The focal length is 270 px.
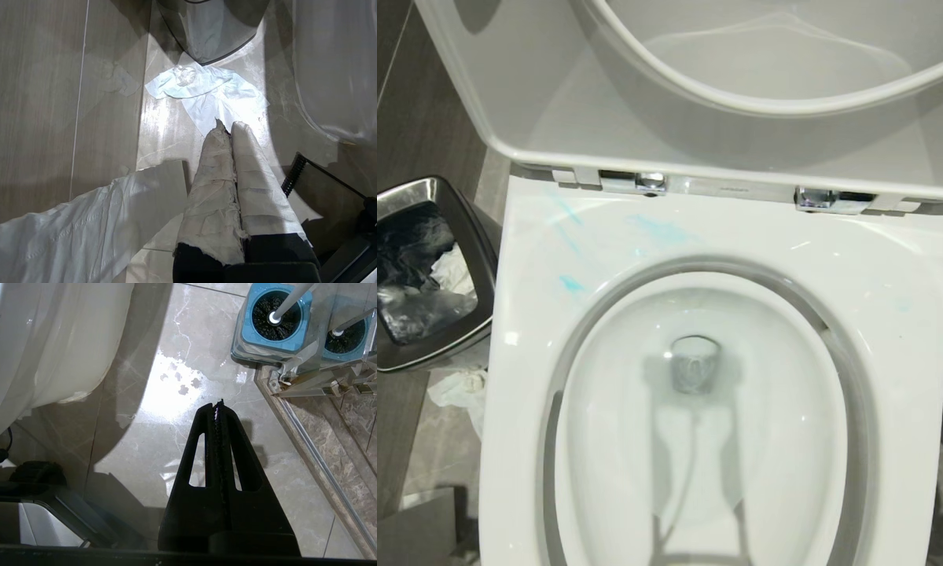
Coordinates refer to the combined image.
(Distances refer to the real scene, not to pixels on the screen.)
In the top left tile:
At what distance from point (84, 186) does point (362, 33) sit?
40.4cm

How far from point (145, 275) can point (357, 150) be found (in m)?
0.546

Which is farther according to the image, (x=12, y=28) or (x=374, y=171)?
(x=374, y=171)

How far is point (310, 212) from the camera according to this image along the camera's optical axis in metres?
0.564

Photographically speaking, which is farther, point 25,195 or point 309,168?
point 309,168

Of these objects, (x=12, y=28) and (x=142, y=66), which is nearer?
(x=12, y=28)

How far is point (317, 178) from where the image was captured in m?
0.572

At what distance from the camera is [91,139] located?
0.393 m

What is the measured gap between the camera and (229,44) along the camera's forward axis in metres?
0.526

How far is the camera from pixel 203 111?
58.7 centimetres

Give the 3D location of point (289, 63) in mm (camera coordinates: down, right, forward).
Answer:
(-171, 222, 584)

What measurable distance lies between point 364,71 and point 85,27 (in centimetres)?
34.2

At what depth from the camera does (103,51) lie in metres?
0.397

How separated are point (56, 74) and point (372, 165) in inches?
24.72

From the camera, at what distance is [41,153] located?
28.8 cm

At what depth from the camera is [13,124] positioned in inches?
9.56

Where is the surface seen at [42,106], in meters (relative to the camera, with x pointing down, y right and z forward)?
(-0.034, -0.146, 0.281)
